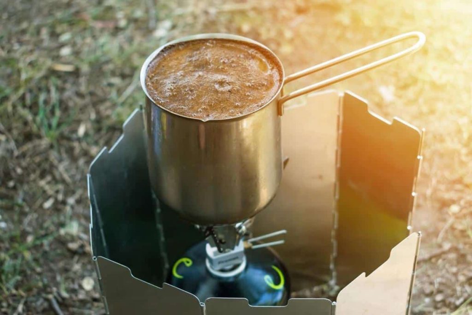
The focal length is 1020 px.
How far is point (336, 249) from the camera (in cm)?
91.3
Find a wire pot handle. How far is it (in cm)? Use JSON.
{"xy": [354, 71], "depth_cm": 67.6}
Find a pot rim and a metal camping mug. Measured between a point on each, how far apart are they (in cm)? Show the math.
Pot rim: pixel (210, 37), depth ≈ 73.3 cm
Metal camping mug: pixel (230, 145), depth ≈ 66.7 cm
Difference in the image plane ≈ 7.9 cm
Depth difference = 73.3 - 66.7 = 6.6 cm
Distance = √(difference in the image plane² + depth difference²) = √(7.9² + 6.6²) = 10.3 cm
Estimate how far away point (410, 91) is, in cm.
113.6
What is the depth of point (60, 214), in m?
1.030
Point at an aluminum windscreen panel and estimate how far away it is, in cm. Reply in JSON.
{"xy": [306, 190], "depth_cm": 87.1}
